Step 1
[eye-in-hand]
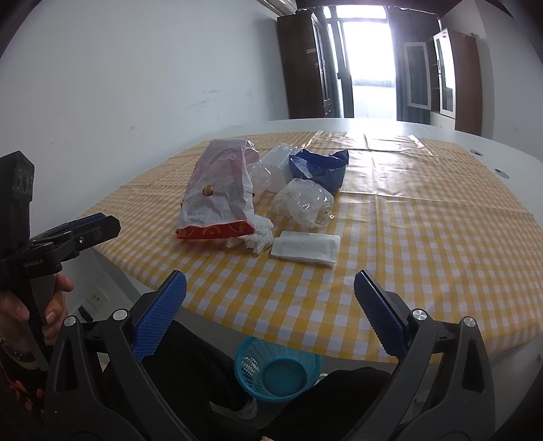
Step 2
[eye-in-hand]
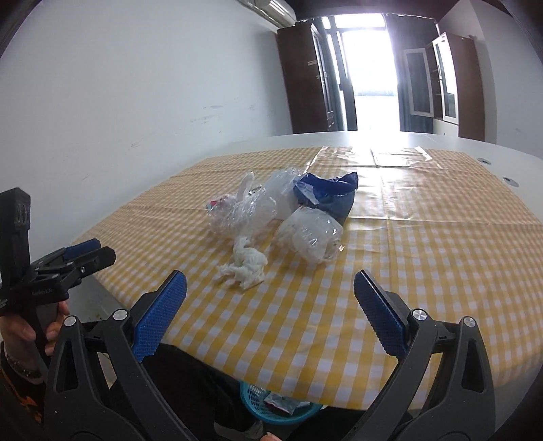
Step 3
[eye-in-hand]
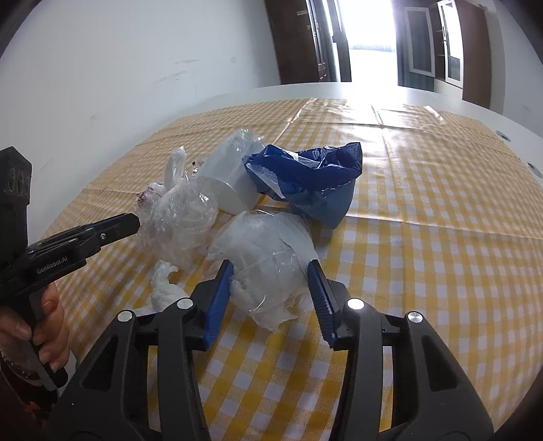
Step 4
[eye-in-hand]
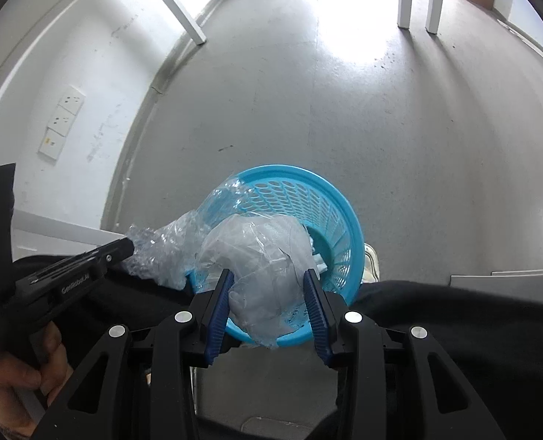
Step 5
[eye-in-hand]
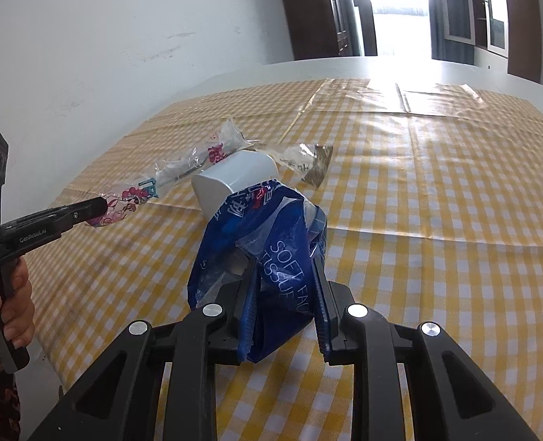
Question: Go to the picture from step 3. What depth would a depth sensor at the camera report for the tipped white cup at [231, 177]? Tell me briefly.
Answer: That's 7.0 inches.

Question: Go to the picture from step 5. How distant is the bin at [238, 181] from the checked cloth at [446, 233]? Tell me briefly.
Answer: They're about 7.3 inches apart.

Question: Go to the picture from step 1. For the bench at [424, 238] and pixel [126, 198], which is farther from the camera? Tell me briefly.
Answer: Pixel [126, 198] is further.

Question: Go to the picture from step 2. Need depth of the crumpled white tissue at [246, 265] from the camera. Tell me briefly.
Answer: 9.0 inches.

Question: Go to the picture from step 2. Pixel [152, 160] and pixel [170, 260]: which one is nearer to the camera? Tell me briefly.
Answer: Pixel [170, 260] sits closer.

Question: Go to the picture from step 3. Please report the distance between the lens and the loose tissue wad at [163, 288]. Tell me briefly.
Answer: Depth: 5.5 inches.

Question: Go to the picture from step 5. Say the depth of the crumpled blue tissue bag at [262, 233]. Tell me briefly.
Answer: I'd estimate 4.7 inches.

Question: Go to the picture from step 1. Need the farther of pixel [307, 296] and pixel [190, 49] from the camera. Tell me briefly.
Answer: That would be pixel [190, 49].

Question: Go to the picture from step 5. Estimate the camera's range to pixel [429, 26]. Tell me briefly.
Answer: I'd estimate 75.8 inches.

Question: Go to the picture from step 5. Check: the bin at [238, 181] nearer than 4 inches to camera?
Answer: no

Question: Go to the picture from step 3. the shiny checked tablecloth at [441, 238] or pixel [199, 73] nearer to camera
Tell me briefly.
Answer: Looks like the shiny checked tablecloth at [441, 238].

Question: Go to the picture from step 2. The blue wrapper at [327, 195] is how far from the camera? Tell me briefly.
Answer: I'd say 10.8 inches.

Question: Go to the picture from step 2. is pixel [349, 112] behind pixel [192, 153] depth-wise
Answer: yes

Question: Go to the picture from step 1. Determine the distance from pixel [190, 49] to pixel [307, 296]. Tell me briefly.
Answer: I get 53.7 inches.

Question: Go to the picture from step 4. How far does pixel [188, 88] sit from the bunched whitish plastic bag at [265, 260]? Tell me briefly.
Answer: It comes to 38.6 inches.

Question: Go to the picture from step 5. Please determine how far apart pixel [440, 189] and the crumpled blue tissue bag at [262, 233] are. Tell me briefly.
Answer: About 8.0 inches.

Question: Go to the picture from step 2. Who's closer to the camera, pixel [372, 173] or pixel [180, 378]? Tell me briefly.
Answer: Should be pixel [180, 378].

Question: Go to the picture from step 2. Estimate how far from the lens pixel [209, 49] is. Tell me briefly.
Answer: About 40.6 inches.

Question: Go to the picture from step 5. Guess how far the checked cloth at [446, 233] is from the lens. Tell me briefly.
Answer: It's 6.9 inches away.

